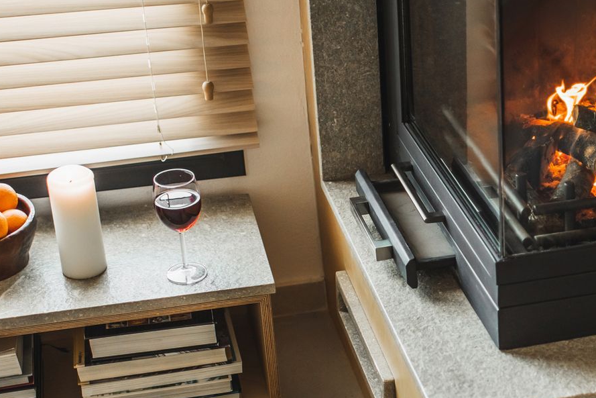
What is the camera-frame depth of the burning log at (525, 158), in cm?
201.2
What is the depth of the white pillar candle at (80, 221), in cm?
240.4
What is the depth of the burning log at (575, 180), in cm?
201.8
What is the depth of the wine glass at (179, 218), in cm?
236.1
